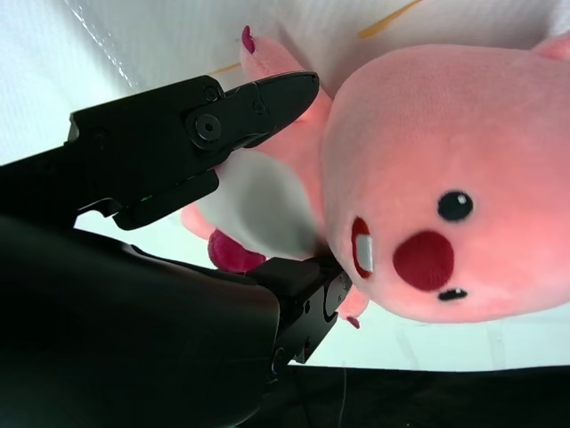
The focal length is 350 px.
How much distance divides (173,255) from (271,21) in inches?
9.81

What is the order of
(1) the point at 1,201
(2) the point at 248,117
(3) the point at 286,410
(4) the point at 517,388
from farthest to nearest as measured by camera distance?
(3) the point at 286,410 > (4) the point at 517,388 > (2) the point at 248,117 > (1) the point at 1,201

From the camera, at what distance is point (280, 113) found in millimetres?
110

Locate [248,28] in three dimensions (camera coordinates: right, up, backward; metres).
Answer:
(-0.019, 0.090, -0.168)

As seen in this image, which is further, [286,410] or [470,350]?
[286,410]

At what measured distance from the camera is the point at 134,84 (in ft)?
0.683

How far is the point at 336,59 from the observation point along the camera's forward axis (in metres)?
0.174

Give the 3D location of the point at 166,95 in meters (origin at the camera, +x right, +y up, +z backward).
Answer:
(-0.029, 0.029, -0.084)

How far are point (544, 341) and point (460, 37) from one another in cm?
31.0

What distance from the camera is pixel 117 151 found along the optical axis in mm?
75

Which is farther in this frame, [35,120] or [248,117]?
[35,120]

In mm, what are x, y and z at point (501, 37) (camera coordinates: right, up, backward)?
(93, 78, -151)

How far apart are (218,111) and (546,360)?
41.9 cm

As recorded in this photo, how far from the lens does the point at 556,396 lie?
0.582 m

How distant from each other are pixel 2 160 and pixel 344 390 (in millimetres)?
699

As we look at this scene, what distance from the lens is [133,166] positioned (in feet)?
0.255

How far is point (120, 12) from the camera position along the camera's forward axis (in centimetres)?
17.8

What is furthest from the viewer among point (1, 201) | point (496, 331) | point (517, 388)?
point (517, 388)

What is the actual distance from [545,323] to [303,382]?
22.87 inches

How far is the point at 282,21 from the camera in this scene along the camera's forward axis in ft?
0.544

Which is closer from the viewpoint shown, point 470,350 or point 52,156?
point 52,156

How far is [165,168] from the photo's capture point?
84 millimetres

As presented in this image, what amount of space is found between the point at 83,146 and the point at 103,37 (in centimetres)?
15.8
